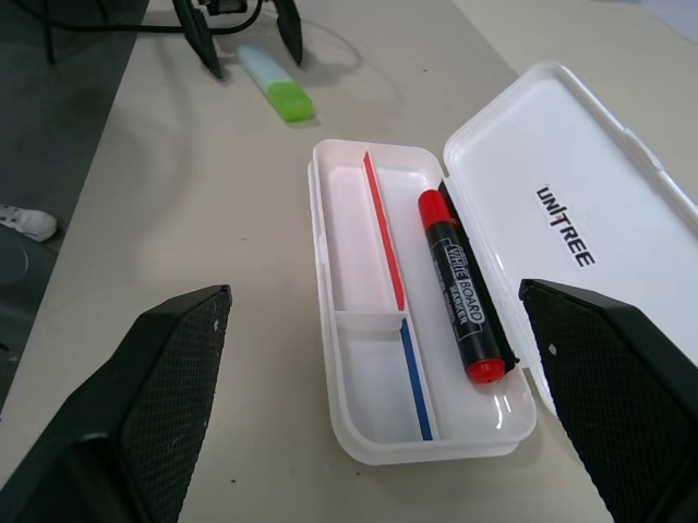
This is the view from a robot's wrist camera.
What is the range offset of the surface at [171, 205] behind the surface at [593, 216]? around 4.8 cm
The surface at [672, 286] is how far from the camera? around 17.6 cm
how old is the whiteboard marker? can't tell from the photo
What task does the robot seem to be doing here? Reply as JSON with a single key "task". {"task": "putting stationery into or taking it out of a white case"}
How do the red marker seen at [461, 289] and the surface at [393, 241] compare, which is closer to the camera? the red marker seen at [461, 289]
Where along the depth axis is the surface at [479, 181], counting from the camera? around 27.1 cm
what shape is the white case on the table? It's a rectangular box with rounded corners.
